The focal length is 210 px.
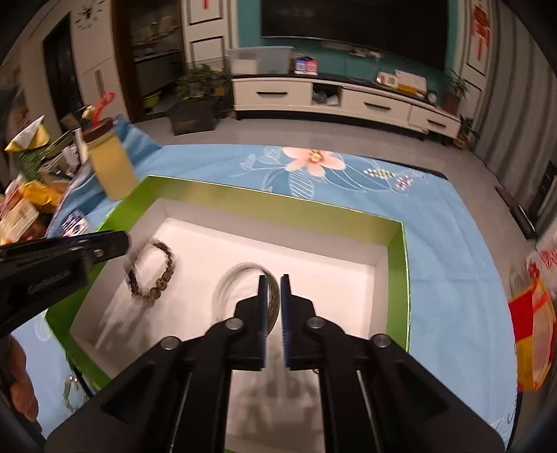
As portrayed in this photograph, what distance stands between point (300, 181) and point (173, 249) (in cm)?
20.5

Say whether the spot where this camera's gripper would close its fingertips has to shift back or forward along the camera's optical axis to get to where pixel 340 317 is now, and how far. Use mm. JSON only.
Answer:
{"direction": "forward", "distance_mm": 51}

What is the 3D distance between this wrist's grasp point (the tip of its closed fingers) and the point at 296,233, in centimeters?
9.1

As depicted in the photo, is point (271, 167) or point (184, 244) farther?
point (271, 167)

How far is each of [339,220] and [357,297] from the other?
0.080m

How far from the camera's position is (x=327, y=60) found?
139.4 centimetres

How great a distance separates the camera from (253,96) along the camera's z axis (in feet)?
4.711

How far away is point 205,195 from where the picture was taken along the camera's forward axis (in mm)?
211

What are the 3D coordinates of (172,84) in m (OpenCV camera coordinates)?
(-1.686, -2.332, 2.644)

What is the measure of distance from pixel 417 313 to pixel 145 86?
3.387m

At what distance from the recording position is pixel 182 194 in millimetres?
221

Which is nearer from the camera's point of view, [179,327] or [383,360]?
[383,360]

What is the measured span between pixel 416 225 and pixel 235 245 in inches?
9.74

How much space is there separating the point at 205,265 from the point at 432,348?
0.261 m

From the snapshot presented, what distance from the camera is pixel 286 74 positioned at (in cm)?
131.2

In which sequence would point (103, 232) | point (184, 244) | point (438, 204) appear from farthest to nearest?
point (438, 204)
point (184, 244)
point (103, 232)

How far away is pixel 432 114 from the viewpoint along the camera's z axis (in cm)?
127.1

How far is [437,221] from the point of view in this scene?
0.262 m

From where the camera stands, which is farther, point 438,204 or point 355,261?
point 438,204

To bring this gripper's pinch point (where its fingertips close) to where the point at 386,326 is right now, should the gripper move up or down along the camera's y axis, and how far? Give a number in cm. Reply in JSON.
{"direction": "down", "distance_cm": 4.0}

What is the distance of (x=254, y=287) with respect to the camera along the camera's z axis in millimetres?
203

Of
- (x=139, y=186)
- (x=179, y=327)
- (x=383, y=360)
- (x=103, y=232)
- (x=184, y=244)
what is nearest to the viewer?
(x=383, y=360)

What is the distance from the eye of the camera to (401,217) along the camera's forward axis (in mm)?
269

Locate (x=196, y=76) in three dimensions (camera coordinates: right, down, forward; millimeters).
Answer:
(-653, -1248, 1366)

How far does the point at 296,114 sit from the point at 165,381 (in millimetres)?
1827

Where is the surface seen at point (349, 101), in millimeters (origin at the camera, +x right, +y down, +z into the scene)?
(575, -971, 1388)

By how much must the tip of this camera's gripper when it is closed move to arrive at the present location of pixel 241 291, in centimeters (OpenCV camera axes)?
(-3.5, 2.7, 7.2)
